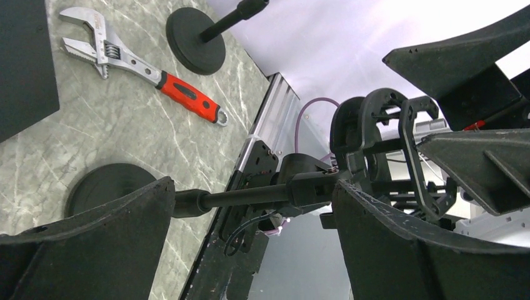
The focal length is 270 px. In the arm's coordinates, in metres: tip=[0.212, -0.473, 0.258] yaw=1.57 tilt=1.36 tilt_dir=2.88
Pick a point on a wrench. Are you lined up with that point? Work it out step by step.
Wrench: pixel (107, 52)
Where the gripper would land if lowered straight down: (94, 214)
Offset right in the image ≈ -0.032 m (as if seen from straight overhead; perspective puts the point's pixel right of the landing spot)
Offset up in the image ≈ 0.187 m
Image right, in the arm's axes = (cos(yaw), sin(yaw)) = (cos(1.57), sin(1.57)) = (0.001, 1.000)
Image up, in the arm's axes = (-sin(yaw), cos(yaw)) = (-1.000, 0.001)
Move = offset right · image right + offset up · image up = -0.032 · (0.001, 1.000) + 0.187 · (-1.000, 0.001) = (-0.187, -0.032) m
Goal = tip + move = (0.212, -0.473) + (-0.187, -0.032) = (0.025, -0.505) m
Length of the move = √((-0.187)² + (-0.032)²) = 0.190 m
Lined up (within 0.02 m)? 0.190 ≥ 0.02, so no
